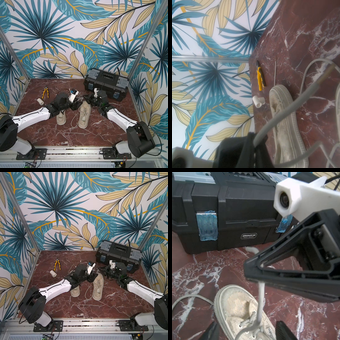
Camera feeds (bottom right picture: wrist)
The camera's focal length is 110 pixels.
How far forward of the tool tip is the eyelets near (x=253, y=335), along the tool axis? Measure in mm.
61

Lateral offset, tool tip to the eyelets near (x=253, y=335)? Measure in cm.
right 1.2

